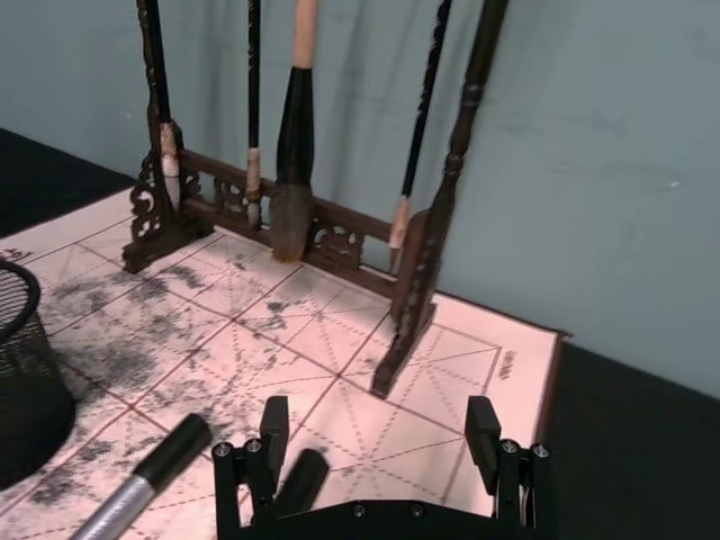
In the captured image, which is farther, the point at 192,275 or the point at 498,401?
the point at 192,275

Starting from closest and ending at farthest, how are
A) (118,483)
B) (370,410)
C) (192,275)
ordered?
(118,483)
(370,410)
(192,275)

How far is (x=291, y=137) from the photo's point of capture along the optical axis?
282 mm

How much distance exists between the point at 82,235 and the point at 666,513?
20.62 inches

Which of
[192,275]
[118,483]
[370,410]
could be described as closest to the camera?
[118,483]

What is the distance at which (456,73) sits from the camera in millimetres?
344

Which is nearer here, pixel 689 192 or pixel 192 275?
pixel 689 192

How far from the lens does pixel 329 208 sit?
0.323 metres

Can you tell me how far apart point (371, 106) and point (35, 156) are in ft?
1.544

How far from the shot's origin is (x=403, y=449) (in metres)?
0.285

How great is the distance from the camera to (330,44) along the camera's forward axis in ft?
1.225

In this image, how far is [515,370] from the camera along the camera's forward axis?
35.0cm

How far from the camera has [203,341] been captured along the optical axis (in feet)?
1.116

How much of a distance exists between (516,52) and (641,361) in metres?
0.278

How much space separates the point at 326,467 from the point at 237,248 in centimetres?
25.9

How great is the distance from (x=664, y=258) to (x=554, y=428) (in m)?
0.159

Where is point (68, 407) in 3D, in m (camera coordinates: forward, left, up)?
(0.269, 0.177, -0.084)

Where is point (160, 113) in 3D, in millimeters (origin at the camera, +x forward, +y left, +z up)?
(341, 152, 122)

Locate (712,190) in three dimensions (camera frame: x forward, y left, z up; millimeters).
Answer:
(307, -248, 56)

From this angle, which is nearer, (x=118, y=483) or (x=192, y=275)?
(x=118, y=483)

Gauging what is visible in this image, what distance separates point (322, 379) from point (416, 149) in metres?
0.175

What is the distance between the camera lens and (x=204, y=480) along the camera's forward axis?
25.4cm

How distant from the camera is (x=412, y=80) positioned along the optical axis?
0.357m
